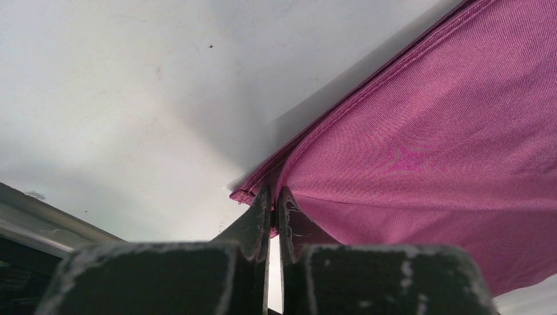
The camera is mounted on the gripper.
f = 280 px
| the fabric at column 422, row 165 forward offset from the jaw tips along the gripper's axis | 1.6 cm. |
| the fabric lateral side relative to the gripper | Right. |
